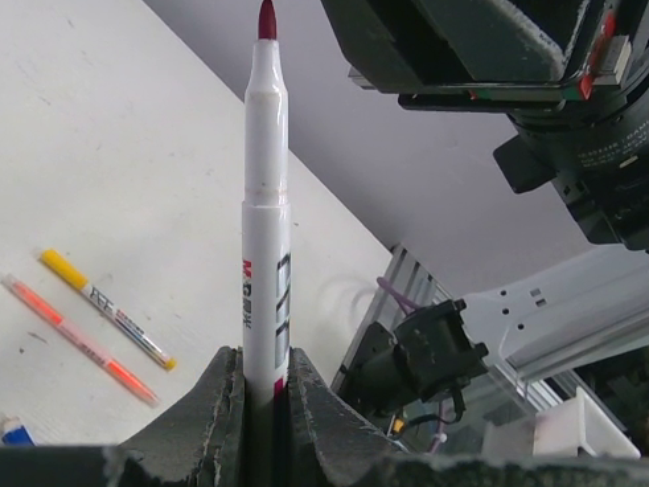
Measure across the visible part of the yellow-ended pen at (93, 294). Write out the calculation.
Physical span ≈ 14.0 cm
Edge pixels: (44, 251), (173, 364)
Apparent span = √((173 - 44)² + (364 - 251)²) = 171 px
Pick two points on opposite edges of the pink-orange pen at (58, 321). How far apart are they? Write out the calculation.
Physical span ≈ 15.3 cm
Edge pixels: (4, 277), (157, 403)
Apparent span = √((157 - 4)² + (403 - 277)²) = 198 px
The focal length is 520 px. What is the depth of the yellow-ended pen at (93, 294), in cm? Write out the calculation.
Depth = focal length · physical span / apparent span = 520 · 14.0 / 171 = 42.6 cm
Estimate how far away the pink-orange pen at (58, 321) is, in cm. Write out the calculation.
Depth = focal length · physical span / apparent span = 520 · 15.3 / 198 = 40.2 cm
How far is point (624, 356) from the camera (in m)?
2.517
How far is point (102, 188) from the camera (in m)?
0.501
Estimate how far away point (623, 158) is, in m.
0.208
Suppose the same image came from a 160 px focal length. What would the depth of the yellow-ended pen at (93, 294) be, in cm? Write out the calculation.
Depth = focal length · physical span / apparent span = 160 · 14.0 / 171 = 13.1 cm
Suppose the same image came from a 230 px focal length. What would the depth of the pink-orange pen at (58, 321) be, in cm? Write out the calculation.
Depth = focal length · physical span / apparent span = 230 · 15.3 / 198 = 17.8 cm
